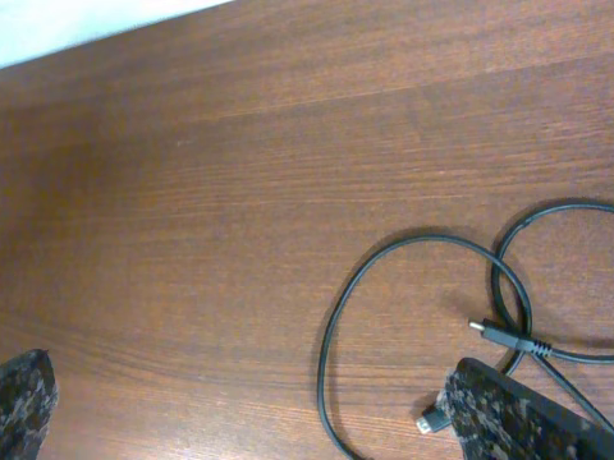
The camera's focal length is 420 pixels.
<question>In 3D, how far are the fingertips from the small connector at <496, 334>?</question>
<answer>around 0.265 meters</answer>
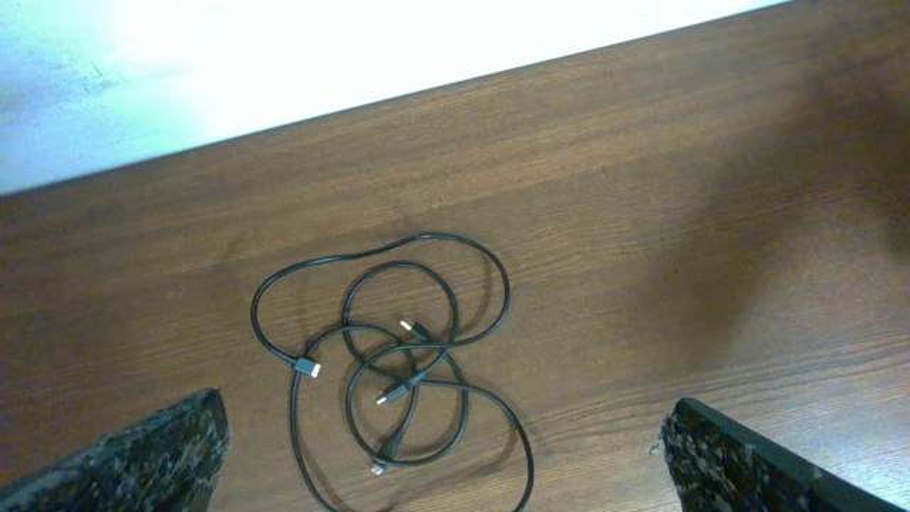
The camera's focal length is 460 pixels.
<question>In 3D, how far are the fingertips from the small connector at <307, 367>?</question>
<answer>around 0.412 meters</answer>
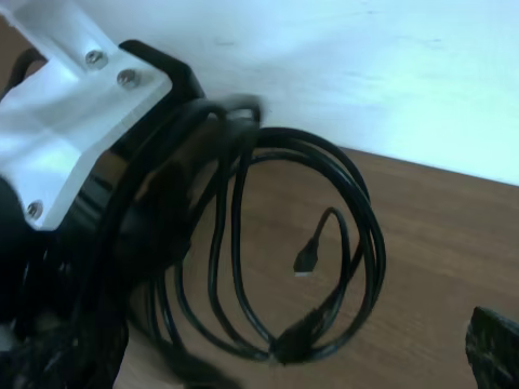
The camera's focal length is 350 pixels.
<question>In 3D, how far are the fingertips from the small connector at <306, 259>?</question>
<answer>around 0.380 meters</answer>
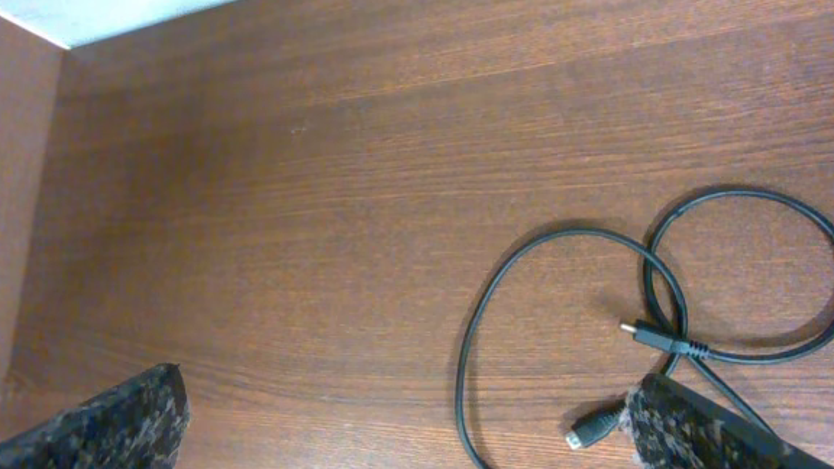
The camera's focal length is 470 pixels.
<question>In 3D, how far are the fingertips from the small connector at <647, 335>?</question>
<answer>around 0.258 meters</answer>
